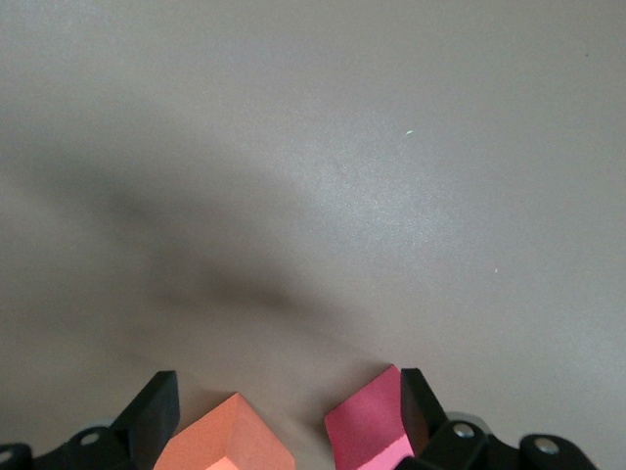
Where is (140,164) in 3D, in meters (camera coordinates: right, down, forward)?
(-0.100, -0.042, 0.216)

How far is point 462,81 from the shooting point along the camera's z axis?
8.96 inches

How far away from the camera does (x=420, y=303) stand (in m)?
0.24

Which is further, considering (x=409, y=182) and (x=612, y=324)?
(x=612, y=324)

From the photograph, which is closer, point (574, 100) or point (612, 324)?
point (574, 100)

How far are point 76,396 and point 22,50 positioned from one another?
200mm

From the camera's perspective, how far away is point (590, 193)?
0.803ft

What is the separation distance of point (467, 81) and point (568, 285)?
15.1 cm

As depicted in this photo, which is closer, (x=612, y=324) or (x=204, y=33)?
(x=204, y=33)

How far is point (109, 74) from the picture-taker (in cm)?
20.8

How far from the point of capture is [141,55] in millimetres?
209

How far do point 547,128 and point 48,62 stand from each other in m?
0.29

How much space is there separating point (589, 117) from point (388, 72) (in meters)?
0.13

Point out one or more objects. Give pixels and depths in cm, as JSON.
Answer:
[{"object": "loose orange block", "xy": [224, 445], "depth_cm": 19.5}, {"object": "red block", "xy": [370, 425], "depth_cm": 21.3}]

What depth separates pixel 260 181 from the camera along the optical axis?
0.734ft

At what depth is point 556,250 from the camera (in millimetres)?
248

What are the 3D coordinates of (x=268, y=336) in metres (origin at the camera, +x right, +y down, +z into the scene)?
(-0.029, 0.062, 0.236)

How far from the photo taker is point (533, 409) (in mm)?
262
